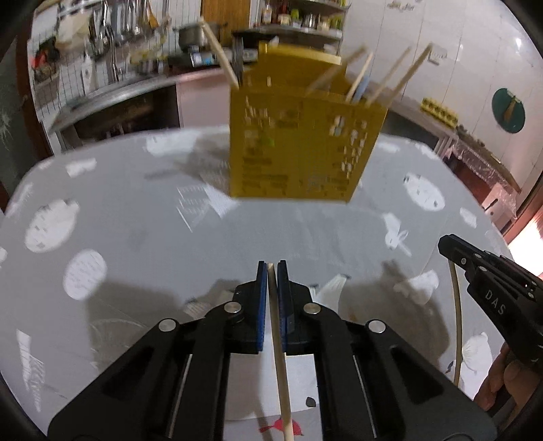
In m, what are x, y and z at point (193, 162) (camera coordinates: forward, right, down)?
(0.269, -0.107, -0.074)

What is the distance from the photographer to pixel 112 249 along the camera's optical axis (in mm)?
169

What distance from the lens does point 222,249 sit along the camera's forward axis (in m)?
0.191

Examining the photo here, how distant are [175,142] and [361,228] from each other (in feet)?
0.968

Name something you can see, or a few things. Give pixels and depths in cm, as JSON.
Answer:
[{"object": "grey patterned table", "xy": [136, 237], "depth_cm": 18.3}, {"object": "yellow perforated utensil holder", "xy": [299, 141], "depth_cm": 19.0}, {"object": "wooden chopstick", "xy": [280, 357], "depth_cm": 9.6}]

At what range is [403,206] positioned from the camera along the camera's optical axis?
0.263 meters

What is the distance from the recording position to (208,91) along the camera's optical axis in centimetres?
90.5

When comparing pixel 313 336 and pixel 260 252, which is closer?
pixel 313 336

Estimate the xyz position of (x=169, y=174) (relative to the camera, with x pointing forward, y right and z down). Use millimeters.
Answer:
(248, -133, -54)

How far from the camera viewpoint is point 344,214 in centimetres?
24.0

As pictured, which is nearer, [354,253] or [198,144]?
[354,253]

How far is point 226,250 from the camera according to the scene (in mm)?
190

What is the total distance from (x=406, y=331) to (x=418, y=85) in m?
1.784

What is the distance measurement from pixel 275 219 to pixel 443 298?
22.5cm

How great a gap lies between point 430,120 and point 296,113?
1135 mm

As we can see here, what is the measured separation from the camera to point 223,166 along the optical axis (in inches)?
10.67

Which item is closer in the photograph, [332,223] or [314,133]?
[314,133]

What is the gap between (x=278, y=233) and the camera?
210 millimetres
